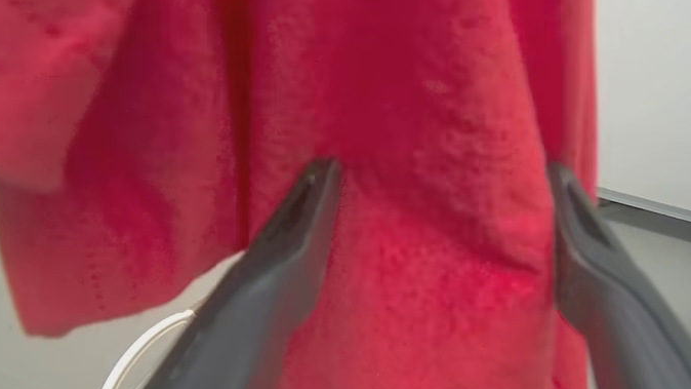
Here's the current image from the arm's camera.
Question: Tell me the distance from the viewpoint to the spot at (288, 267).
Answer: About 8.2 centimeters.

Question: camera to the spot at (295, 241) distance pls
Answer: About 8.6 centimeters.

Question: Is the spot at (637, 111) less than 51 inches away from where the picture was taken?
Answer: Yes.

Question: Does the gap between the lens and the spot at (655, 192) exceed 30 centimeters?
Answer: Yes.

